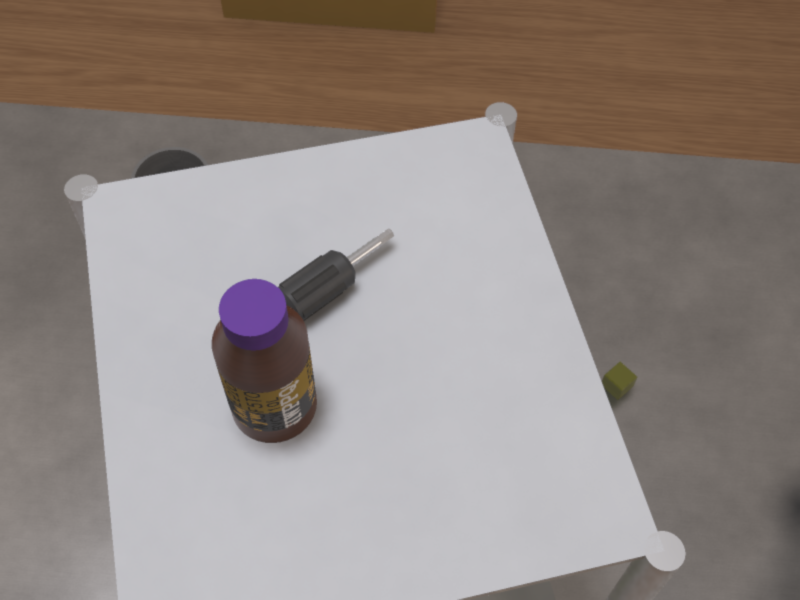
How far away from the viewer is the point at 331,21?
2255 millimetres

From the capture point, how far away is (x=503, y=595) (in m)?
0.761

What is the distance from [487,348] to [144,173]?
16.39 inches

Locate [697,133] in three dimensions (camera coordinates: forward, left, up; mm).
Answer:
(2117, -619, 347)

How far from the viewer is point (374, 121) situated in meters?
2.126

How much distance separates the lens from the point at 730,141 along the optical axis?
6.910ft

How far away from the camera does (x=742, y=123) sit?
2.132 m

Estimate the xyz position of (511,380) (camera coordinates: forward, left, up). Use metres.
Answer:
(0.547, -0.060, -0.043)

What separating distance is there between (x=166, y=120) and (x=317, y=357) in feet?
1.747

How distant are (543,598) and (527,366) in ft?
0.928

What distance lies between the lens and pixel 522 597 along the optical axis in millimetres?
760

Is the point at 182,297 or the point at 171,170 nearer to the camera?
the point at 182,297

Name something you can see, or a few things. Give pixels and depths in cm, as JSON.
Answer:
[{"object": "block", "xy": [619, 380], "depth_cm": 83.9}, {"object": "screwdriver", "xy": [326, 277], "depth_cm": 55.2}]

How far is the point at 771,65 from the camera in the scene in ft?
7.279

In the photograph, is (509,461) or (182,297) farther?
(182,297)

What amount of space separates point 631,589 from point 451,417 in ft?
0.430

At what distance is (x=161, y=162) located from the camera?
0.859 metres

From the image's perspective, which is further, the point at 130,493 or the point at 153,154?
the point at 153,154
